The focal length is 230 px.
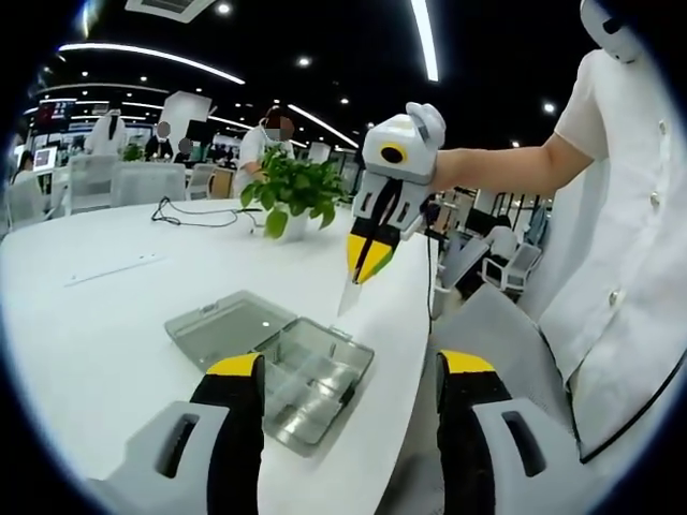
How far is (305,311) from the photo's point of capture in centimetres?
39.9

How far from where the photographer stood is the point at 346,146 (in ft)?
17.767

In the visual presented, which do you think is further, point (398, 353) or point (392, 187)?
point (398, 353)

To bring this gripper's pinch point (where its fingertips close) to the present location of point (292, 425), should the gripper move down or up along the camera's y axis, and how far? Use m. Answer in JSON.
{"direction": "down", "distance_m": 0.118}

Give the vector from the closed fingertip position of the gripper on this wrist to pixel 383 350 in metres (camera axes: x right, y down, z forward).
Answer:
(0.055, 0.097, 0.231)

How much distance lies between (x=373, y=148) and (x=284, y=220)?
50.8cm

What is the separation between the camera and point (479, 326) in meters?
0.303

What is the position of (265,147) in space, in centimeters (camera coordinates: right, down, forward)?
(-59.4, -78.2, 142.0)

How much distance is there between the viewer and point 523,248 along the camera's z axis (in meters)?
1.696

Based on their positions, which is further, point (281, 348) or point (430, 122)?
point (281, 348)

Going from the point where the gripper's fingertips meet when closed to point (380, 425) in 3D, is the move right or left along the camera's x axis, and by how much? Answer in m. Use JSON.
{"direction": "right", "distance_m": 0.034}

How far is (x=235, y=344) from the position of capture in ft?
0.783

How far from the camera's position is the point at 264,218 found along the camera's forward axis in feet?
3.092

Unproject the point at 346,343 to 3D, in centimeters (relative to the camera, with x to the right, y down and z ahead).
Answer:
(-0.3, 11.6, 28.4)

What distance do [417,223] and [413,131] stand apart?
0.097 meters

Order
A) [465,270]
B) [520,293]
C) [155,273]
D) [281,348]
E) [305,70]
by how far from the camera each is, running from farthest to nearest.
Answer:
1. [305,70]
2. [520,293]
3. [465,270]
4. [155,273]
5. [281,348]

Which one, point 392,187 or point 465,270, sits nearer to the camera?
point 392,187

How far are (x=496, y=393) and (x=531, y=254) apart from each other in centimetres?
248.9

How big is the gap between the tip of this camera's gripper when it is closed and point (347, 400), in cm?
12.0

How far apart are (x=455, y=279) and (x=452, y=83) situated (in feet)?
10.197

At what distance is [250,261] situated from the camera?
526 millimetres

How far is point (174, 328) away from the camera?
21.3cm

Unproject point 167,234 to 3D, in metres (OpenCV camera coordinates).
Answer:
(-0.534, -0.064, 0.511)

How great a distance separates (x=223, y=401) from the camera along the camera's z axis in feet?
0.208

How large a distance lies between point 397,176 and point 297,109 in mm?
5441

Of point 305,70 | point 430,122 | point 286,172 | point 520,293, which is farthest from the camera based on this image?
point 305,70

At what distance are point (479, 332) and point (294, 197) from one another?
0.599 m
